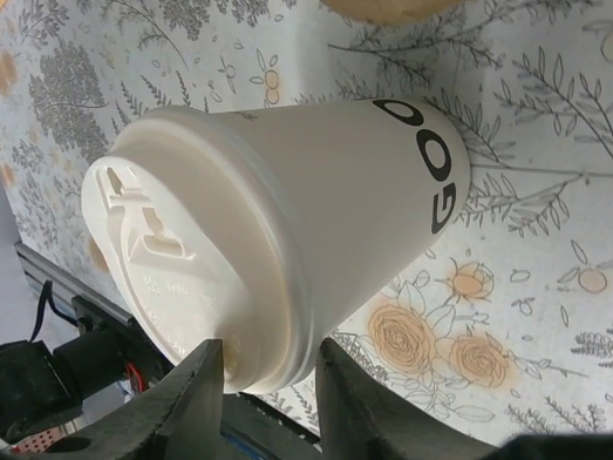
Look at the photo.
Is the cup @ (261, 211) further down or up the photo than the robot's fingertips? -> up
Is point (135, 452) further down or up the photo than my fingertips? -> down
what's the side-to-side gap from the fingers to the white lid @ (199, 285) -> left 1.8 centimetres
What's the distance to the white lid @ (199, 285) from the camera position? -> 13.6 centimetres
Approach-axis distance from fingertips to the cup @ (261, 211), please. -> 0.8 centimetres
